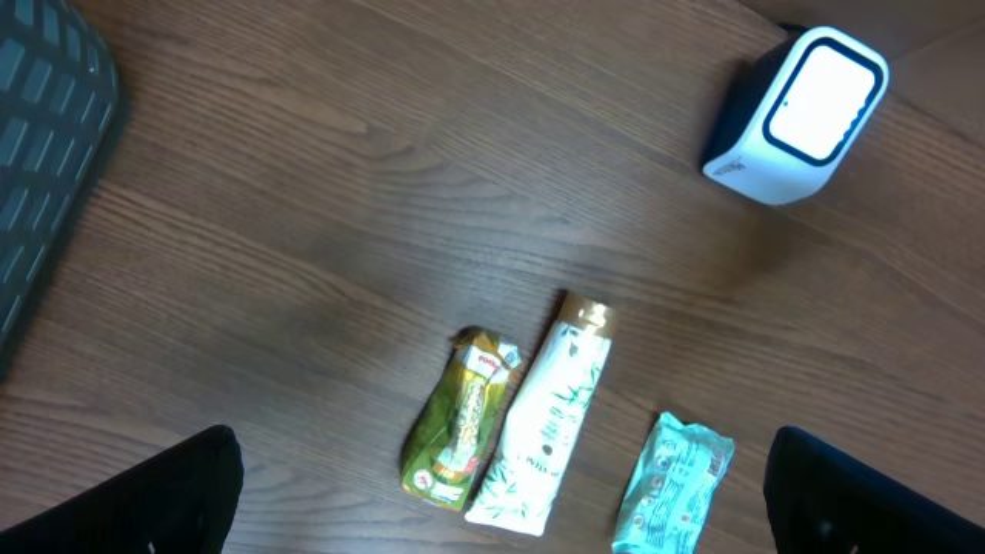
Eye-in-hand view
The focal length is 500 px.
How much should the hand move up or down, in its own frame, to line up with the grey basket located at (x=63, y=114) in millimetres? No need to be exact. Up: 29 mm
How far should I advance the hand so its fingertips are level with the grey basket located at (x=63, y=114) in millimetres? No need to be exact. 244 mm
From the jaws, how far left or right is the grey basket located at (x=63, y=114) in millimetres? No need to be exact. Left: 263 mm
